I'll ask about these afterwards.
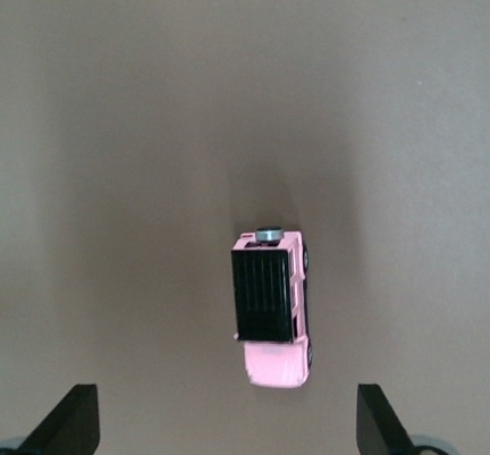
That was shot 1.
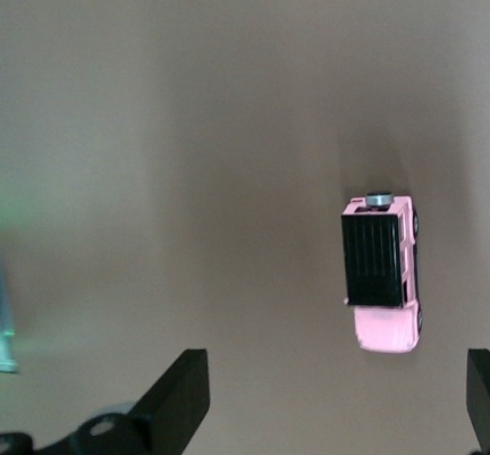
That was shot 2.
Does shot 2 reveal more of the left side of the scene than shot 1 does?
yes
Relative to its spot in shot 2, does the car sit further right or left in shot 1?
left
